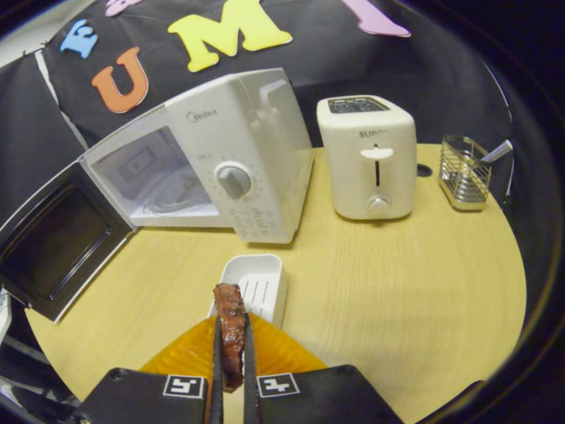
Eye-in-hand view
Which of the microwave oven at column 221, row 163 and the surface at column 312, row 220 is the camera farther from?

surface at column 312, row 220

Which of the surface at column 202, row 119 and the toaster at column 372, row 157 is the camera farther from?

toaster at column 372, row 157

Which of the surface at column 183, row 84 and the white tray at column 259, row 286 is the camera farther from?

surface at column 183, row 84

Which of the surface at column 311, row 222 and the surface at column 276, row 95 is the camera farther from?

surface at column 311, row 222

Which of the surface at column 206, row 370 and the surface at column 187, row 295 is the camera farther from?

surface at column 187, row 295

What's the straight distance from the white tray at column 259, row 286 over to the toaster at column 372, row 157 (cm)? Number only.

22.2

